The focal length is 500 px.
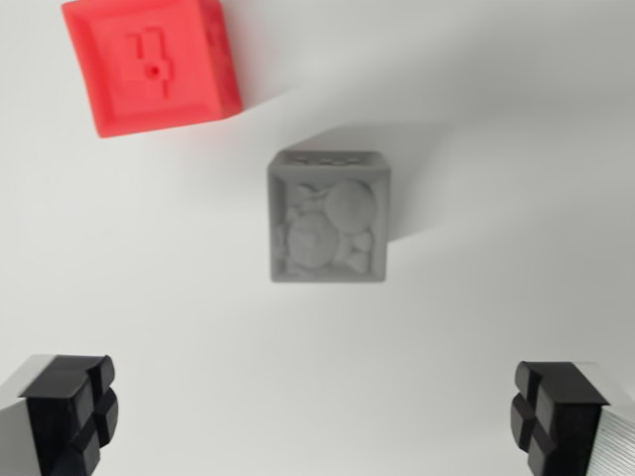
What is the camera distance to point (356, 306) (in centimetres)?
29.3

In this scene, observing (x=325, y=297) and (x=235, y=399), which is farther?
(x=235, y=399)

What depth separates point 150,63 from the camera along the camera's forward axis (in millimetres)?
209

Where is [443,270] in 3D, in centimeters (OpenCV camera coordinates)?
(6.7, 1.7, 28.5)

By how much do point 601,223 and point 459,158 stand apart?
87mm

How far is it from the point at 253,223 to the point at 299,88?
76 mm

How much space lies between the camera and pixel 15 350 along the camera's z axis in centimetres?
30.2

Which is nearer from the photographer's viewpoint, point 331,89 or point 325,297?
point 331,89

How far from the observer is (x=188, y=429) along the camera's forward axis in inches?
12.49

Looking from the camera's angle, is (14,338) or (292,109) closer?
(292,109)

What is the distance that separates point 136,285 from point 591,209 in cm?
25.7

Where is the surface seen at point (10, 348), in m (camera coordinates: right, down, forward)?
(-0.188, 0.065, 0.302)

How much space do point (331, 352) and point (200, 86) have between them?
170mm

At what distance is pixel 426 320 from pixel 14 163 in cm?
24.2

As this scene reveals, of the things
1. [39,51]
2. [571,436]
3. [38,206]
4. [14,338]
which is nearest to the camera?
[571,436]

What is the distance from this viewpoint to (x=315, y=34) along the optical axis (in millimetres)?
249

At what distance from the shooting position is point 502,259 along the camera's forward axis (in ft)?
0.930

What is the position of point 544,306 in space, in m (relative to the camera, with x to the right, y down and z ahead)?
(0.126, 0.039, 0.292)

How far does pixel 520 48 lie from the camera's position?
0.820 feet

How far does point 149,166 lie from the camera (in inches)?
10.61

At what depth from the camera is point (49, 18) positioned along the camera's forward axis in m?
0.247

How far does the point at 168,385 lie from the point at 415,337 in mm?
153

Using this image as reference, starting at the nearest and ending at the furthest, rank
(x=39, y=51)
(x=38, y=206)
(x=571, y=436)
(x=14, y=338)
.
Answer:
(x=571, y=436) < (x=39, y=51) < (x=38, y=206) < (x=14, y=338)
